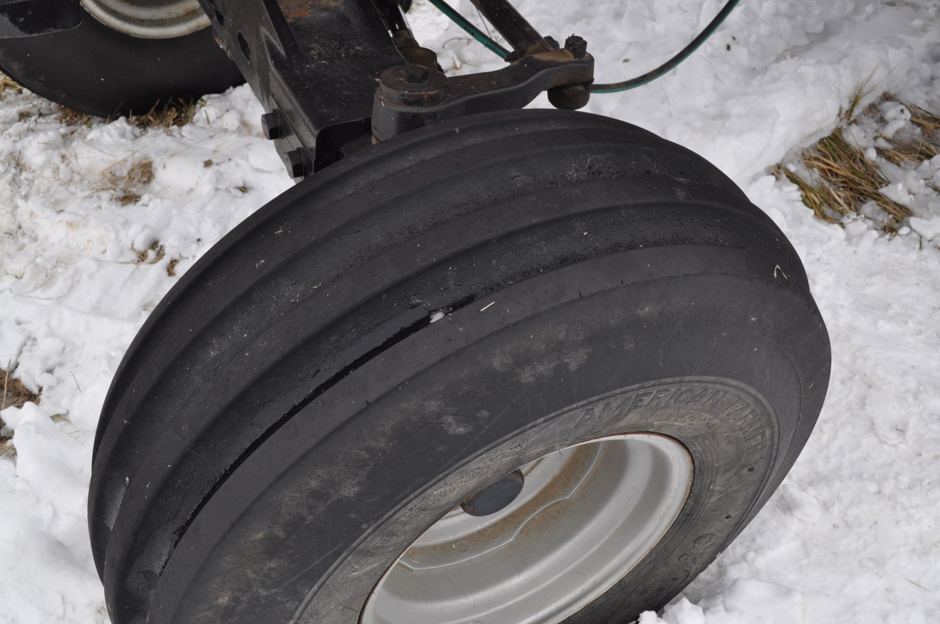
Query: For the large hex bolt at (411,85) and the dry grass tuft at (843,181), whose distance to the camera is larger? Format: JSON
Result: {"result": "dry grass tuft"}
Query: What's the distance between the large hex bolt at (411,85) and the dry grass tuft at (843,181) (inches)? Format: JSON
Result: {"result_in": 49.2}
